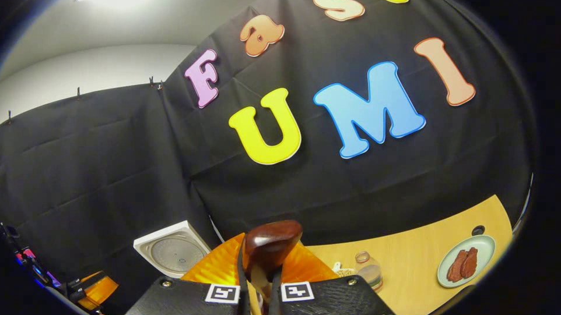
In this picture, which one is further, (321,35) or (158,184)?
(158,184)

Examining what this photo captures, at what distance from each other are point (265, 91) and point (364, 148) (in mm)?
503

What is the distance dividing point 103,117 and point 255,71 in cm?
105.3

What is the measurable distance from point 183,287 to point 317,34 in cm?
88.8

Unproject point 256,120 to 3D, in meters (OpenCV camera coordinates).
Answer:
(-0.108, -0.195, 0.860)

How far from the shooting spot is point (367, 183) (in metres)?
0.653

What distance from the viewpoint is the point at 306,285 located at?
75mm

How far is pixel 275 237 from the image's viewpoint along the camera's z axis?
0.087 m

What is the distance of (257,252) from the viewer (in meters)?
0.086

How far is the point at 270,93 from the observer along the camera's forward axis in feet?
2.561

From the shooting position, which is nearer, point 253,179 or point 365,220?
point 365,220

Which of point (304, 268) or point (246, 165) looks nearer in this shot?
point (304, 268)

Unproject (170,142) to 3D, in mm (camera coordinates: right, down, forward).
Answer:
(-785, -118, 1181)

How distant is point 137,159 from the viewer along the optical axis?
953mm

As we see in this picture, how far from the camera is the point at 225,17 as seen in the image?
69.27 inches

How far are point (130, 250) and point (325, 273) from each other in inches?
47.20

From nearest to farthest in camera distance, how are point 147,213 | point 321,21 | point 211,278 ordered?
1. point 211,278
2. point 321,21
3. point 147,213

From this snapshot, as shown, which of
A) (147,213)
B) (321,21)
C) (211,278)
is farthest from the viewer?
(147,213)

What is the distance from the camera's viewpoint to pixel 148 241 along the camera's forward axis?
17.25 inches

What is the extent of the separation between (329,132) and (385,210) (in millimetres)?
414

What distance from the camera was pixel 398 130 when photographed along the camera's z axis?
0.557 m

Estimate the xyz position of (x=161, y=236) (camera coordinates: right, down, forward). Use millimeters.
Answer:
(-369, 292, 459)

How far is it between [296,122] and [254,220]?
63.9cm
